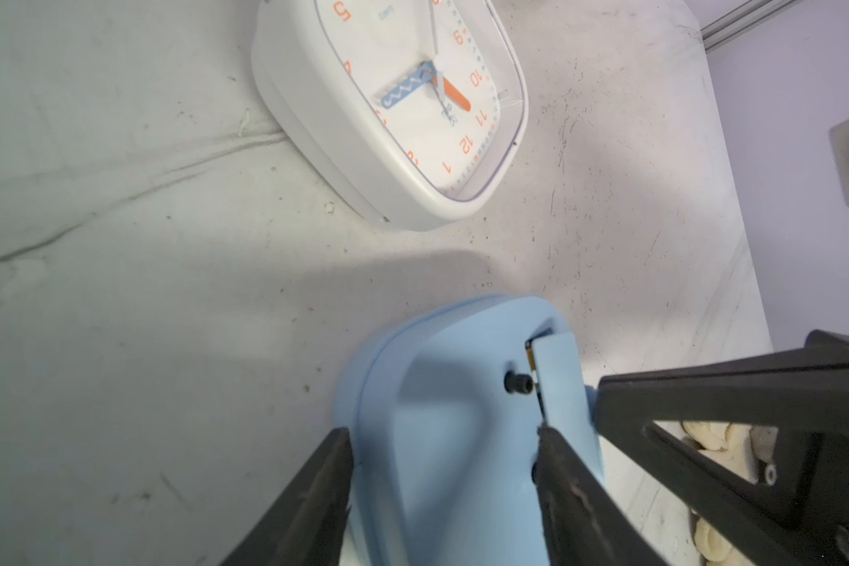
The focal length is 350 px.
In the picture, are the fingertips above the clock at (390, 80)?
No.

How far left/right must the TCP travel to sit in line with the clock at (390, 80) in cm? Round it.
Left: 2 cm.

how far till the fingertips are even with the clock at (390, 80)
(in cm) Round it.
6 cm.

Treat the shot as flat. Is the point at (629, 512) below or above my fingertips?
Below.

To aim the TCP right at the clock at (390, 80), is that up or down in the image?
Up.

